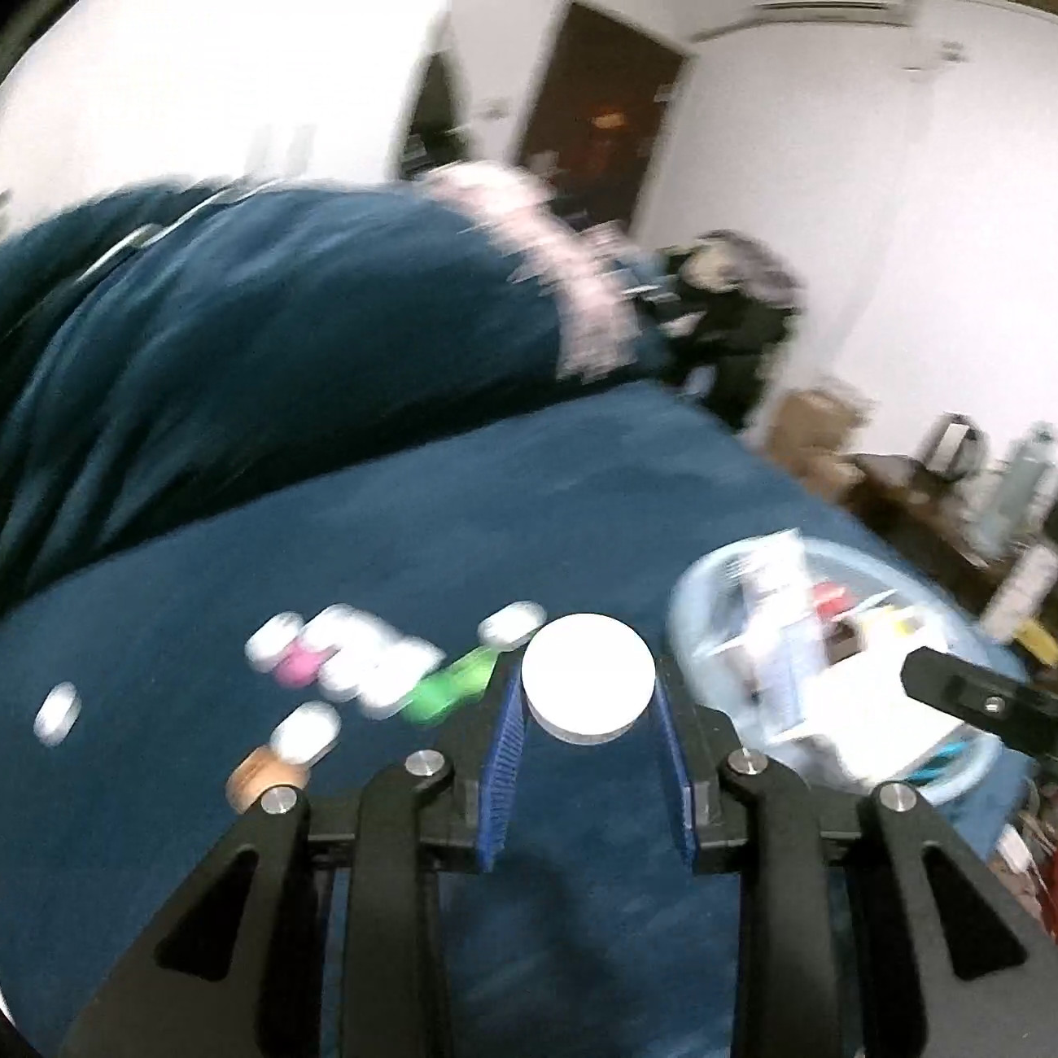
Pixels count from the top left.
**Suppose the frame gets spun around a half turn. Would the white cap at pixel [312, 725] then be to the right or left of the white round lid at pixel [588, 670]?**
right

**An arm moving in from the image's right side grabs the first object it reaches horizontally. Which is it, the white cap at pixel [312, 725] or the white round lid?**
the white round lid

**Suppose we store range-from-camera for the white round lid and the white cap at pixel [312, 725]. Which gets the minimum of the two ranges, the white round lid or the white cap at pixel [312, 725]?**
the white round lid

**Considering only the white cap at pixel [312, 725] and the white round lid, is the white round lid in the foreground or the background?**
the foreground

